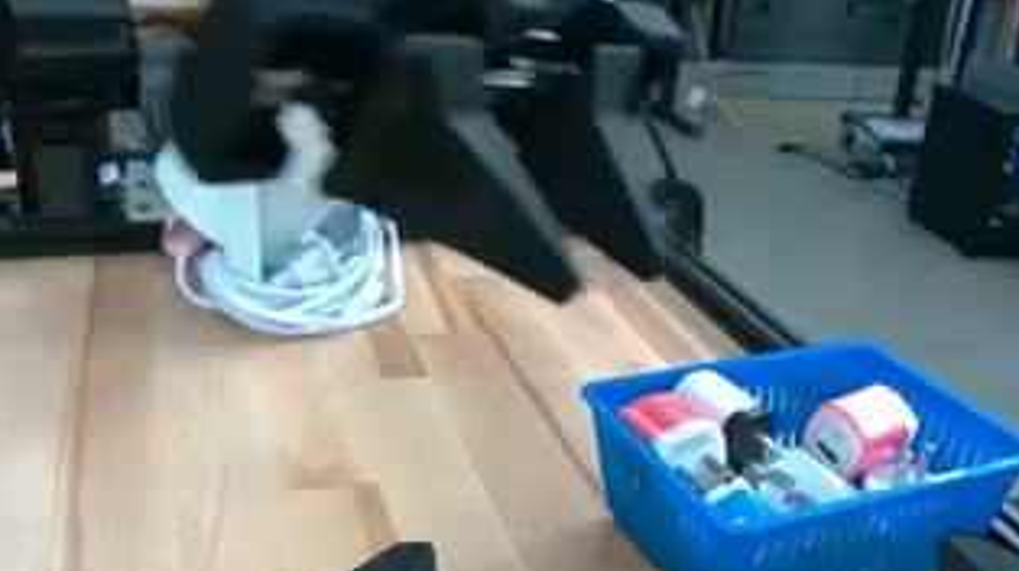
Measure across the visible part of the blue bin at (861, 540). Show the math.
True span ≈ 16.2 cm
Opposite edges: (616, 516), (1013, 434)
Span in pixels = √((1013 − 616)² + (516 − 434)²) = 405 px
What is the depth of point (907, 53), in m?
4.247
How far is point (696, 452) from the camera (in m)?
0.395
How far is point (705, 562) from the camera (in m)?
0.375
